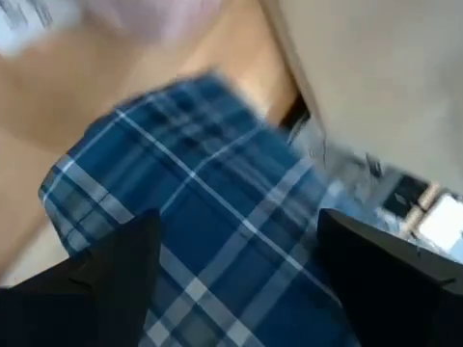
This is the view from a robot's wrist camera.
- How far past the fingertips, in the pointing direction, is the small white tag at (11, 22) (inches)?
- Approx. 2.7 inches.
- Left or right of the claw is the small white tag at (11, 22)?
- My answer: left.
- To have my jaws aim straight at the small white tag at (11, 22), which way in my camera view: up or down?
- Direction: up.
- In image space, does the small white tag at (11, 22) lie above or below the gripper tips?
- In the shot, the small white tag at (11, 22) is above the gripper tips.
